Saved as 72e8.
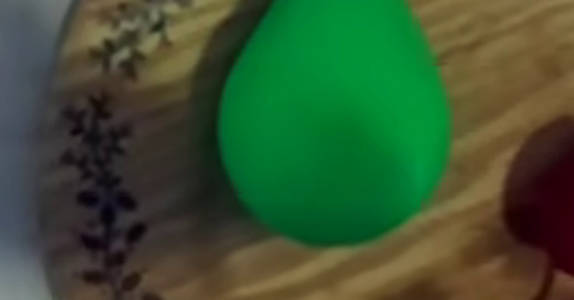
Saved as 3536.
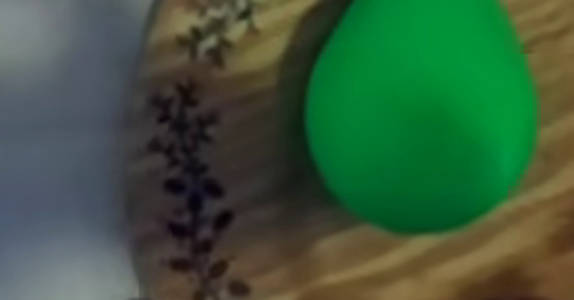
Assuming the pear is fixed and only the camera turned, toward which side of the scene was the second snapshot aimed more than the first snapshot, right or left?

left

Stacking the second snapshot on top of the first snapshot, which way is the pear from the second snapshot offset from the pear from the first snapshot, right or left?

right

